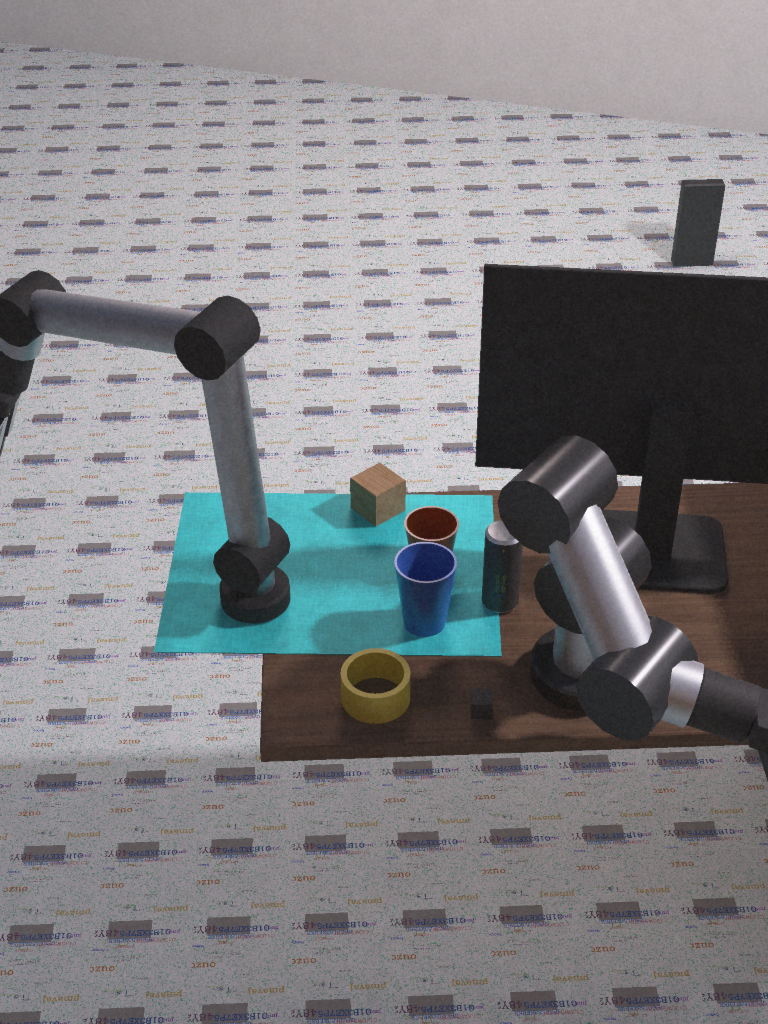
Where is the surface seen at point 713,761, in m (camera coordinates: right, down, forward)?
(0.598, 0.453, 2.704)

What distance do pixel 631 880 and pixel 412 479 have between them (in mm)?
1149

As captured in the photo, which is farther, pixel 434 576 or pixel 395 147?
pixel 395 147

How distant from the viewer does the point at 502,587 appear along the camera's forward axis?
2086 mm

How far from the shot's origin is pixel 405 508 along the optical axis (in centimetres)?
229.7

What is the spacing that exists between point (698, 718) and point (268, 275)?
252.2cm

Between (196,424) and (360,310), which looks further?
(360,310)

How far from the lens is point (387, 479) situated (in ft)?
7.42

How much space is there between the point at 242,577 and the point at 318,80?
336.9 centimetres

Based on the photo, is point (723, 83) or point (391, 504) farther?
point (723, 83)

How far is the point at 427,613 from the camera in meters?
2.05

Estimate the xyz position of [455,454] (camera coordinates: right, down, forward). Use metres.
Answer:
(0.164, -0.132, 3.421)

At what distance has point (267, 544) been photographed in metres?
2.06

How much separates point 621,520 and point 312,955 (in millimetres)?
855

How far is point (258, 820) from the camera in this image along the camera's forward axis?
2.60 m

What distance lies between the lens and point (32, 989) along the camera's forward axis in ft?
7.69

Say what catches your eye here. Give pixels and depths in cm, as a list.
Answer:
- monitor [632,391]: 204.3 cm
- cup [425,586]: 200.8 cm

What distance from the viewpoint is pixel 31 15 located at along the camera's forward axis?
17.121ft
